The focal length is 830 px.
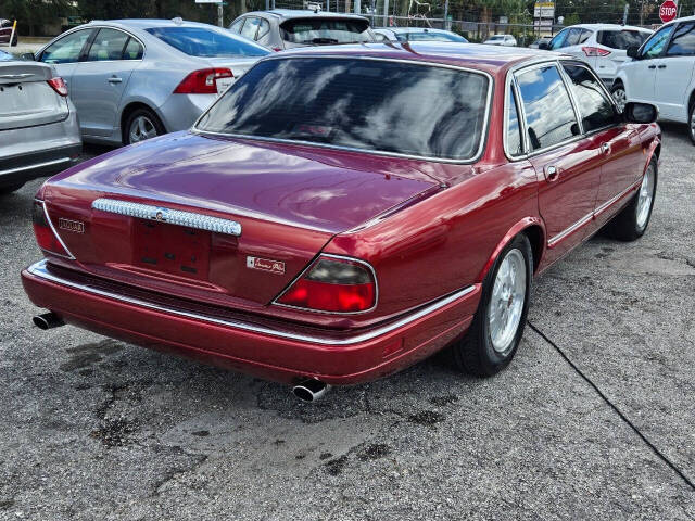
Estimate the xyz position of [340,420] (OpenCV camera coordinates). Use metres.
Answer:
(-0.03, 0.67, 3.47)

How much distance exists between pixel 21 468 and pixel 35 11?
162 feet

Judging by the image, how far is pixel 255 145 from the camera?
3.77 meters

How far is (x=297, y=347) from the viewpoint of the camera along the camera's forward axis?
2840 millimetres

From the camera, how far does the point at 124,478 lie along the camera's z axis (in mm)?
2994

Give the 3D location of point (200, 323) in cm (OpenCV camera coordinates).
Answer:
(-53, 23, 298)

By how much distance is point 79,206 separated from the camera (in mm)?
3281

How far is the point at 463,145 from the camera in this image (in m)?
3.65

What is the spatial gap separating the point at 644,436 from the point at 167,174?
2202 mm

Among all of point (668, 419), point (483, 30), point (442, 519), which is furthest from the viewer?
point (483, 30)

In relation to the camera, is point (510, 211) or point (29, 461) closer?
point (29, 461)

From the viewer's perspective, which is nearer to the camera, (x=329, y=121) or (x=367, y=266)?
(x=367, y=266)

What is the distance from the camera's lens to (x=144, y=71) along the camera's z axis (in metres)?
8.20

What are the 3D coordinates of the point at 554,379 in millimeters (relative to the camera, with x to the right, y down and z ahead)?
(978, 562, 3939)

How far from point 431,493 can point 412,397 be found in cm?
78

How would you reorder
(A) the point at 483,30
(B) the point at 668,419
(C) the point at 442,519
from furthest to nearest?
(A) the point at 483,30 → (B) the point at 668,419 → (C) the point at 442,519

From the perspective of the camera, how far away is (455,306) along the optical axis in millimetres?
3311

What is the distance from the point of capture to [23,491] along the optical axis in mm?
2900

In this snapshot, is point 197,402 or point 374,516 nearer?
point 374,516

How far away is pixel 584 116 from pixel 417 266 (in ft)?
8.03

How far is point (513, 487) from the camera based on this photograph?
2.99 m

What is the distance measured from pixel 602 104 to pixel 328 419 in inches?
123

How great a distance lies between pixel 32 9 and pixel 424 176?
161 ft
